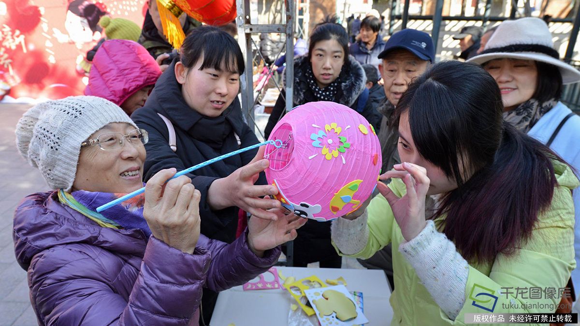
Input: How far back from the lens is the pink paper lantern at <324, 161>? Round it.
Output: 81 centimetres
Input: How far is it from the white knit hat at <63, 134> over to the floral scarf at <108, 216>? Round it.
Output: 19 centimetres
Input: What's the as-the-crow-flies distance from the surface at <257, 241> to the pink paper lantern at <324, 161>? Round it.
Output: 30 centimetres
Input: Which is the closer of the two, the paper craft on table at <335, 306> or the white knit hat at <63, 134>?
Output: the white knit hat
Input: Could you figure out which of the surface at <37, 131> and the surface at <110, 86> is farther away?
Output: the surface at <110, 86>
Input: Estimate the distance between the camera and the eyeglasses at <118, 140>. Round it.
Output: 92 centimetres
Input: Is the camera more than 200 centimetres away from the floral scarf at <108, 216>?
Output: no
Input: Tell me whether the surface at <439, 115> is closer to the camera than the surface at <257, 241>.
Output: yes
